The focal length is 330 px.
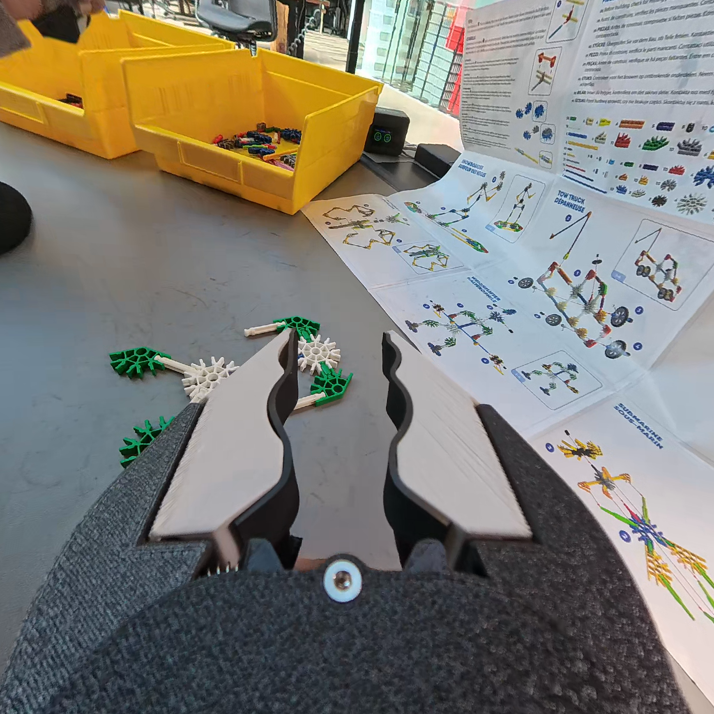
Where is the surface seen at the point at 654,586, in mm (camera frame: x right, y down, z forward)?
(166, 129, 188)

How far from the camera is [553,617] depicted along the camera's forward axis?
5.1 cm

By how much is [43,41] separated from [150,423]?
0.63m

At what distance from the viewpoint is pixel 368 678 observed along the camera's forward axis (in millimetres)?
41

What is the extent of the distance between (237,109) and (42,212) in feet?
1.11

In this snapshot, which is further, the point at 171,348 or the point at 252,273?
the point at 252,273

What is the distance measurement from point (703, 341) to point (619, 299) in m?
0.07

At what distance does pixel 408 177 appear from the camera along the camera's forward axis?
22.26 inches

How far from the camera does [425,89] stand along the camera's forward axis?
4712 millimetres

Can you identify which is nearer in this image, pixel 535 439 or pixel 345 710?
pixel 345 710

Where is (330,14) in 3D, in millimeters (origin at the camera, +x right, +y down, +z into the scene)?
(-404, -4799, 4842)

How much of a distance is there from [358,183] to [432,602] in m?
0.54

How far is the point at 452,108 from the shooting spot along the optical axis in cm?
438.1

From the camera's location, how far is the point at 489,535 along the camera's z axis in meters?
0.06

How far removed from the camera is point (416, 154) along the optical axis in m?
0.62

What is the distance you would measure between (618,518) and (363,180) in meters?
0.51

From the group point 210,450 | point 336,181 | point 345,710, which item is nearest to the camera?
point 345,710

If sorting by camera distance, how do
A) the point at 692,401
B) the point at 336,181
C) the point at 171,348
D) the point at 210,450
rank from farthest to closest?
the point at 336,181 > the point at 692,401 > the point at 171,348 > the point at 210,450

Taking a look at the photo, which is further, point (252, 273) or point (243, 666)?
point (252, 273)

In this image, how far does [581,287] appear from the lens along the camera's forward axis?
13.61 inches

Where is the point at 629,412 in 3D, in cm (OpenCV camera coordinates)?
(22.2, 4.6, 28.1)

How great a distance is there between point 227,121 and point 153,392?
1.601 ft

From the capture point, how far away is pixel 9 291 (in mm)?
238
